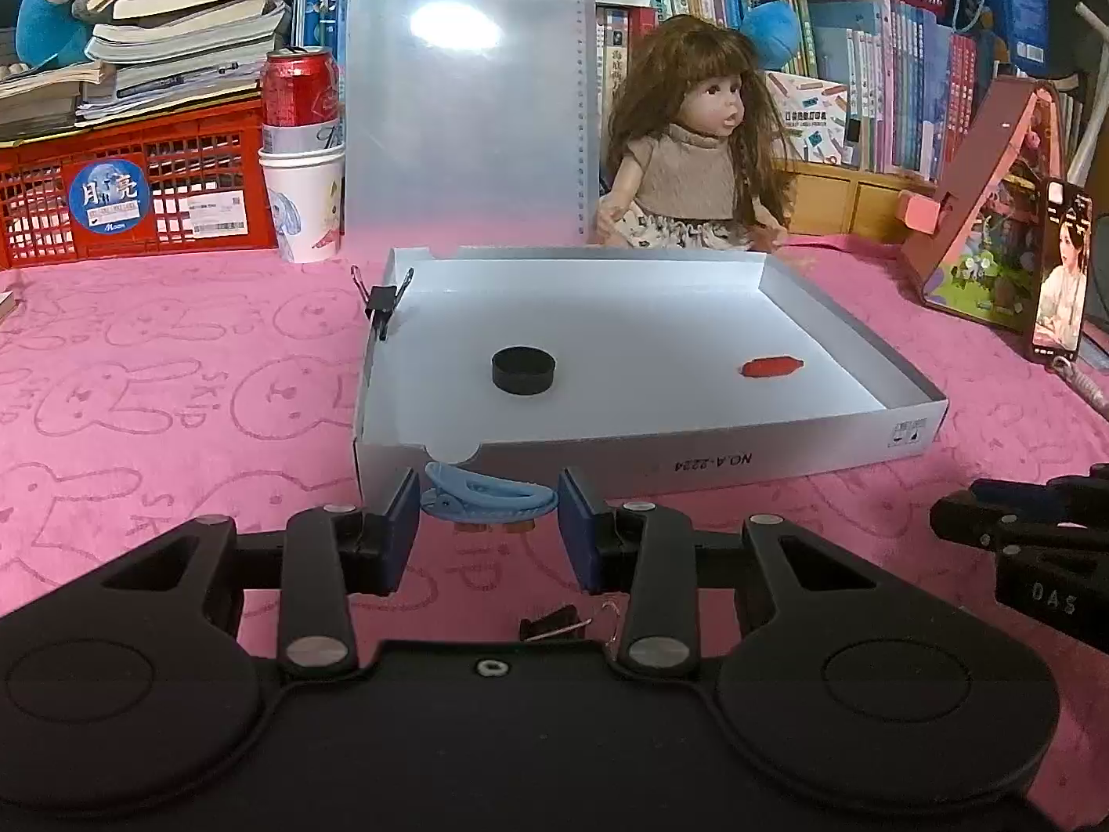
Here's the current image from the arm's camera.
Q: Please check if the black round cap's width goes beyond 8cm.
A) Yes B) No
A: B
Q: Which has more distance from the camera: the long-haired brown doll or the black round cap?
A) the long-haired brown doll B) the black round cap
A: A
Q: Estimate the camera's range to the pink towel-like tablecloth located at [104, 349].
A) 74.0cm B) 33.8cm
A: B
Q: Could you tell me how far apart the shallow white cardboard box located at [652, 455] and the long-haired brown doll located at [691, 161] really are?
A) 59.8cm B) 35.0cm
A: B
